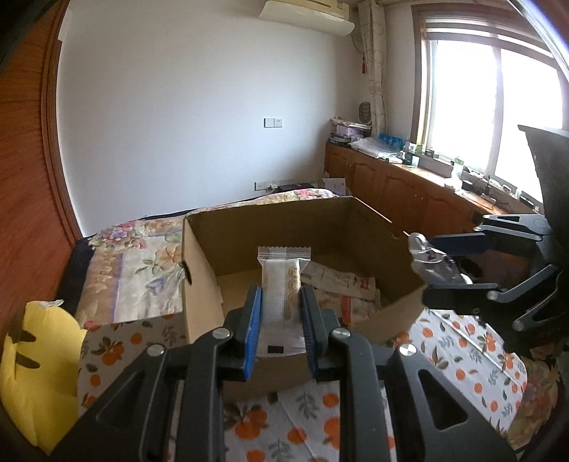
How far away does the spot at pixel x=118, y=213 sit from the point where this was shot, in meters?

1.533

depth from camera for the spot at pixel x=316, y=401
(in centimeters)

19.8

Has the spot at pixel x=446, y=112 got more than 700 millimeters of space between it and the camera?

Yes

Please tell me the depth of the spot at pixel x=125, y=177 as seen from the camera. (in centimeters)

142.4

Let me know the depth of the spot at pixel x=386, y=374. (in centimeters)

6.3

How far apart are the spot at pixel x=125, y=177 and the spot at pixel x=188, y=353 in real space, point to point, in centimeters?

193.8

